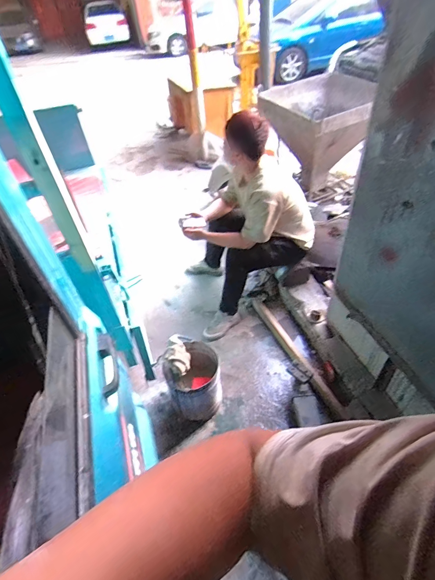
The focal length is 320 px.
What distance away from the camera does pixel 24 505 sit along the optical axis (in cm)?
40.3

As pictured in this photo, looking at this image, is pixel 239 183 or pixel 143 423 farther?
pixel 239 183

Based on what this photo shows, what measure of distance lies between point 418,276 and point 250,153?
982mm

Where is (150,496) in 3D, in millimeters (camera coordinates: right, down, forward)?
(-46, 141, 217)

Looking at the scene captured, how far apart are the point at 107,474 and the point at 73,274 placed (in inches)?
23.42

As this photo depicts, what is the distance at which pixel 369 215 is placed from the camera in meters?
1.26

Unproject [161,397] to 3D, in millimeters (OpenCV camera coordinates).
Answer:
(-319, 615, 1814)

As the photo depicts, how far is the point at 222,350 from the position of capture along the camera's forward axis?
6.769 feet

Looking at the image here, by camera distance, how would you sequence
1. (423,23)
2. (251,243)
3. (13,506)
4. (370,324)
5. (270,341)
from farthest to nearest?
(270,341) > (251,243) > (370,324) > (423,23) > (13,506)

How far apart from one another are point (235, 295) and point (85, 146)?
1.62 m

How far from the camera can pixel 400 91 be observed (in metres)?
0.95

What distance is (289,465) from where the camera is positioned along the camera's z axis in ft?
0.80

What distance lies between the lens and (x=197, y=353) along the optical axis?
1588 mm

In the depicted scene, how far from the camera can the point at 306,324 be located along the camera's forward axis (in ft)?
6.50

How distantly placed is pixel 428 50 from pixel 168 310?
1762 millimetres

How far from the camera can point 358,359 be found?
5.424 ft

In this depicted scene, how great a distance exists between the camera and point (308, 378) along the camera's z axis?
1607mm

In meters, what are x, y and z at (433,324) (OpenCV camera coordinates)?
(0.743, 0.117, 1.098)

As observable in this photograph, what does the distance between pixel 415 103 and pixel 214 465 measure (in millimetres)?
1073

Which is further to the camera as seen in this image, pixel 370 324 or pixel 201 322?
pixel 201 322

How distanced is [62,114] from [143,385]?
1.95 meters

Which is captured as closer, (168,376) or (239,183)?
(168,376)

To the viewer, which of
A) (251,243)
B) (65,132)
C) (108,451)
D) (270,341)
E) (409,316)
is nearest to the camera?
(108,451)
